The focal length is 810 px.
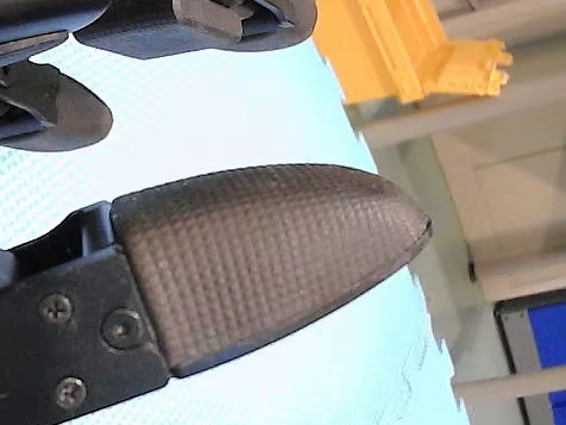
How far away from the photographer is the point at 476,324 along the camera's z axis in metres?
2.436

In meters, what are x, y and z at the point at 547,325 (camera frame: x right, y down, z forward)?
(0.898, 0.357, 2.514)

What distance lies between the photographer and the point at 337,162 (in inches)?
20.25

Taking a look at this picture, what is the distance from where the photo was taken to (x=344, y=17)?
1.588 metres

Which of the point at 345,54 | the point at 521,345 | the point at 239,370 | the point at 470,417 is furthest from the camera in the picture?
the point at 521,345

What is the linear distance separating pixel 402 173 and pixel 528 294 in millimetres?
690

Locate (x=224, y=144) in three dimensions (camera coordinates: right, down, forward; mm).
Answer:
(-29, -34, 399)

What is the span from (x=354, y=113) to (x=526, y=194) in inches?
32.98

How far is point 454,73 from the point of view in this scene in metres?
1.652

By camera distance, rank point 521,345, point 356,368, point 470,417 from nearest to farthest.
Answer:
point 356,368 → point 470,417 → point 521,345

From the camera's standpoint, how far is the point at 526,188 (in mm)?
2358

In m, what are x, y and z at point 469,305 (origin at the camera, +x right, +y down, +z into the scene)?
(0.582, 0.276, 2.409)

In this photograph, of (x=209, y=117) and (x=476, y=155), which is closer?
(x=209, y=117)

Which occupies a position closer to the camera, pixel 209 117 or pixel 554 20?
pixel 209 117

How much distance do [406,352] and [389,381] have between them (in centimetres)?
4.1

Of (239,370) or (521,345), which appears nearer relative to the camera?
(239,370)

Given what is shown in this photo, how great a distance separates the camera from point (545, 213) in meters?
2.360

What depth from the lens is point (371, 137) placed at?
1.715 metres

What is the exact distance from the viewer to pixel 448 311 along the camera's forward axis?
224.3cm

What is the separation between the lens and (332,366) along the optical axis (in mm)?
441

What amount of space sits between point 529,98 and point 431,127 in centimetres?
23.4

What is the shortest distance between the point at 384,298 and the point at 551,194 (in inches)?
77.39

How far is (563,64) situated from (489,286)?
31.30 inches
